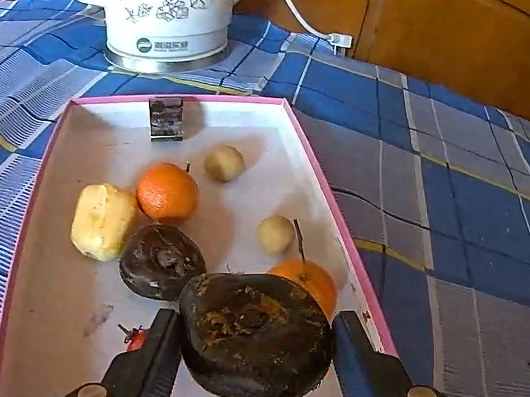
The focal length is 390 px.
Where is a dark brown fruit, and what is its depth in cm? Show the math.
Location: (257, 336)
Edges: (185, 339), (331, 339)
Size in the image = 331 − 185 = 146 px
Actual size ≈ 4.2 cm
Depth = focal length × actual size / size in the image = 390 × 4.2 / 146 = 11.2 cm
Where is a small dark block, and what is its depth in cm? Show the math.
Location: (166, 119)
Edges: (166, 98), (166, 140)
Size in the image = 140 − 98 = 42 px
Actual size ≈ 3.3 cm
Depth = focal length × actual size / size in the image = 390 × 3.3 / 42 = 30.6 cm
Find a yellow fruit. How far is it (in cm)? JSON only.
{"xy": [102, 221], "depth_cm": 21.2}
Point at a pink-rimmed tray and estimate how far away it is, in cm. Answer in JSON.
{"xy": [332, 215], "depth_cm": 24.1}
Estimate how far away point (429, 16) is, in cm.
48.2
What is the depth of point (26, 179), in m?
0.265
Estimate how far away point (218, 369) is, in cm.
9.9
